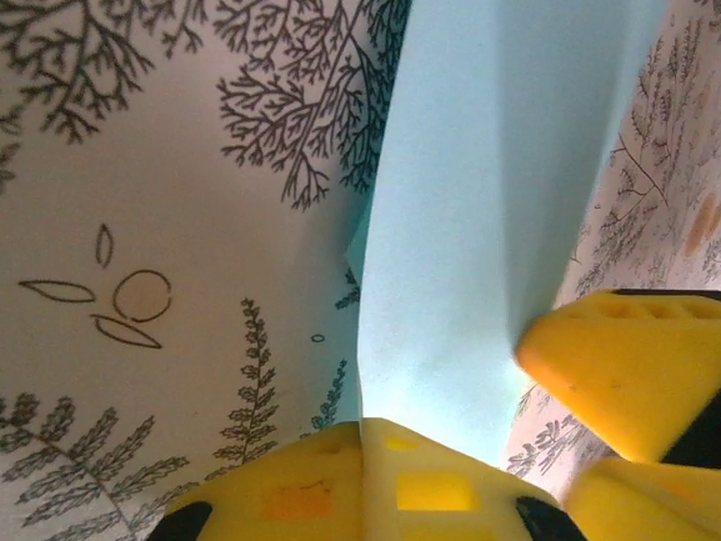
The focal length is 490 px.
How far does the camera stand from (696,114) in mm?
203

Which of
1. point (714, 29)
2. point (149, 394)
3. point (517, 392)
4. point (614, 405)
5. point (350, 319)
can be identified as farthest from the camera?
point (714, 29)

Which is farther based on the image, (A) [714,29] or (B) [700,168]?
(B) [700,168]

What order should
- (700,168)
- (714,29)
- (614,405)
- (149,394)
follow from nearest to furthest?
(149,394), (614,405), (714,29), (700,168)

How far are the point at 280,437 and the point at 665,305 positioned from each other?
0.394 feet

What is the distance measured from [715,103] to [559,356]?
0.163 meters

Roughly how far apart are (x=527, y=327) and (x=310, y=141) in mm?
101

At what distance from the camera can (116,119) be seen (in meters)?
0.052

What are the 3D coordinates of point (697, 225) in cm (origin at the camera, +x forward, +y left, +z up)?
(28.0, -19.4, 2.6)

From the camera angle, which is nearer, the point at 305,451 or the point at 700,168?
the point at 305,451

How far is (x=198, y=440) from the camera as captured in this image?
76mm

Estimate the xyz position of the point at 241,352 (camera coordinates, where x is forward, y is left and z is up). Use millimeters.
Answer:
(76, 19, -13)

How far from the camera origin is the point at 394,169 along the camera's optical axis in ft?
0.277

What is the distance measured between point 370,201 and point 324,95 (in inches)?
0.81

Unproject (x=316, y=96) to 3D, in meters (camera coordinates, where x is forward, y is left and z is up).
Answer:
(0.069, 0.006, 0.025)

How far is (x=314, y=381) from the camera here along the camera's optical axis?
0.297 ft

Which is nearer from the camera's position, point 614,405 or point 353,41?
point 353,41

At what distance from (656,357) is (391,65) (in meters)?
0.103

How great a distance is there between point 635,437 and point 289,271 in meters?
0.101

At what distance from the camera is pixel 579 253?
163 millimetres

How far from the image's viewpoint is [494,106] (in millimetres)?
98

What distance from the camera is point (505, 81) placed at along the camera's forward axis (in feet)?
0.321

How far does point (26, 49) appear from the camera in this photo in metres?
0.045
